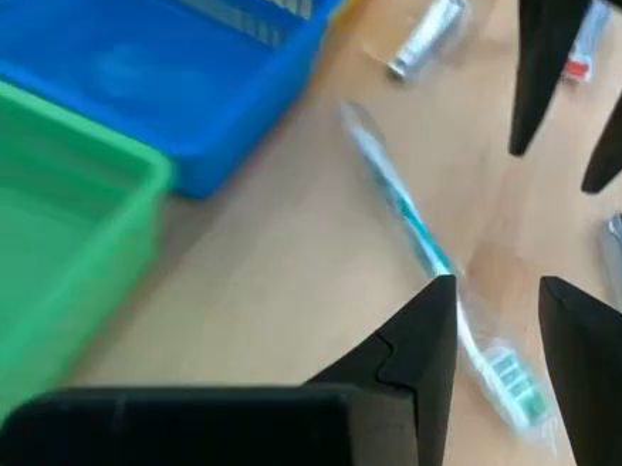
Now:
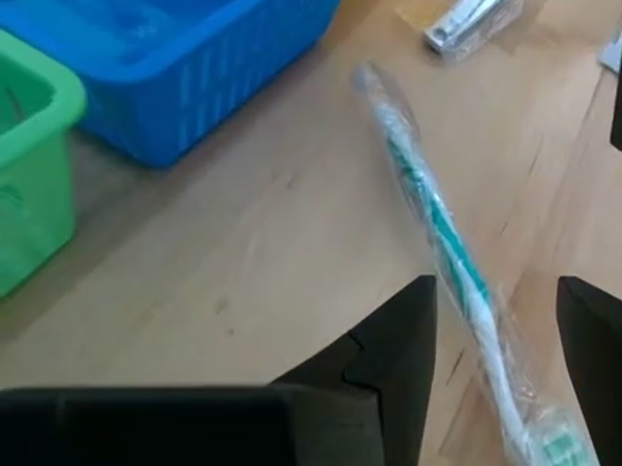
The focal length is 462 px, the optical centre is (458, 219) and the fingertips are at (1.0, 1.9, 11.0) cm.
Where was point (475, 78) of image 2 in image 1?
[431, 94]
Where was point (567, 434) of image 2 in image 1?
[509, 355]
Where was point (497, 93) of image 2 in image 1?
[451, 105]
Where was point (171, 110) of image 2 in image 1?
[216, 161]
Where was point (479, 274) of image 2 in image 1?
[442, 251]
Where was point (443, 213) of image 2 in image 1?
[411, 208]
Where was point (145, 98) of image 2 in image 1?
[206, 159]
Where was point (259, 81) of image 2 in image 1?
[267, 124]
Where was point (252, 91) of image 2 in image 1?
[262, 131]
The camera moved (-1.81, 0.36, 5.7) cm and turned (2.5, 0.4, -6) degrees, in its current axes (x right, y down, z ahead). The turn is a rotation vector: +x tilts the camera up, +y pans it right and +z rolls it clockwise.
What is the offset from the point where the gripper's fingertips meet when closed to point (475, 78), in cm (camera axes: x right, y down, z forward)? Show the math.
In image 1: (431, 94)
Lens distortion: small
Without the rotation = (431, 94) rotated by (-2.5, -0.4, 6) degrees = (440, 113)
Disparity in x = 440 - 475 = -35 px
Pixels from centre = 440 - 458 = -18 px
Depth = (focal length * move right - pixels from centre * move ahead) / disparity = (462 * (-1.81) - (-18) * 5.7) / (-35) = (-836.22 - (-102.6)) / (-35) = -733.62 / (-35) = 21.0 cm
Right of the camera = (x - centre x) * depth / focal length = (475 - 458) * 21.0 / 462 = 0.8 cm
Down from the camera = (y - centre y) * depth / focal length = (78 - 219) * 21.0 / 462 = -6.4 cm
Offset = (right, down, depth) - fingertips = (0.8, -6.4, 21.0) - (1.0, 1.9, 11.0) = (-0.2, -8.3, 10.0) cm
Would closing now pinch that exact spot? no
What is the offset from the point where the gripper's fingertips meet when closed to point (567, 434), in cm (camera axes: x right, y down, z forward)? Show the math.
In image 1: (509, 355)
Lens distortion: small
Without the rotation = (509, 355) rotated by (-2.5, -0.4, 6) degrees = (491, 382)
Disparity in x = 491 - 567 = -76 px
Pixels from centre = 491 - 458 = 33 px
Depth = (focal length * move right - pixels from centre * move ahead) / disparity = (462 * (-1.81) - 33 * 5.7) / (-76) = (-836.22 - 188.1) / (-76) = -1024.32 / (-76) = 13.5 cm
Right of the camera = (x - centre x) * depth / focal length = (567 - 458) * 13.5 / 462 = 3.2 cm
Down from the camera = (y - centre y) * depth / focal length = (434 - 219) * 13.5 / 462 = 6.3 cm
Offset = (right, down, depth) - fingertips = (3.2, 6.3, 13.5) - (1.0, 1.9, 11.0) = (2.2, 4.4, 2.5) cm
Would closing now pinch that exact spot? no
